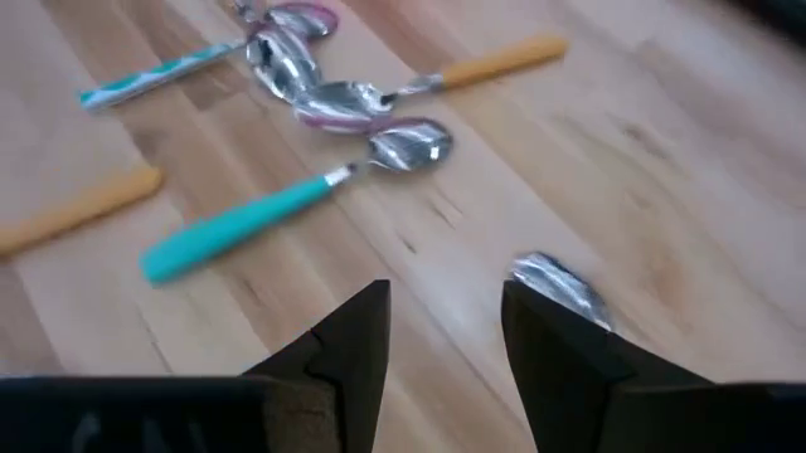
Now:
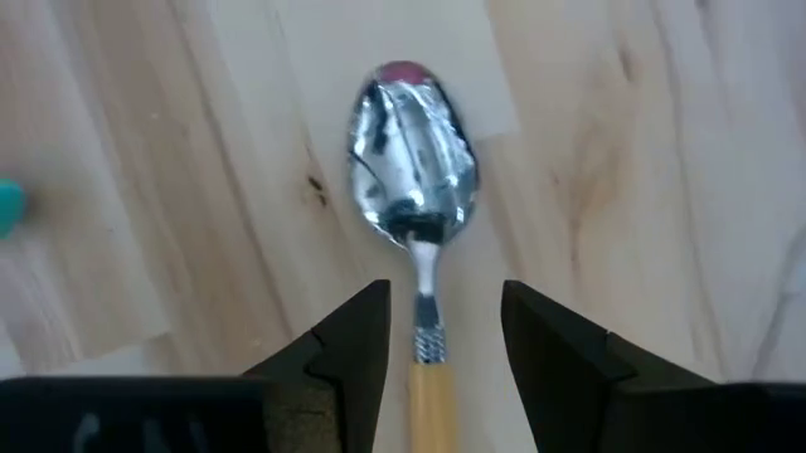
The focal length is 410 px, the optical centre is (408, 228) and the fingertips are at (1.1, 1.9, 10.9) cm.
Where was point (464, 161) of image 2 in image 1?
[580, 287]
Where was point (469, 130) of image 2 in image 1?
[567, 265]
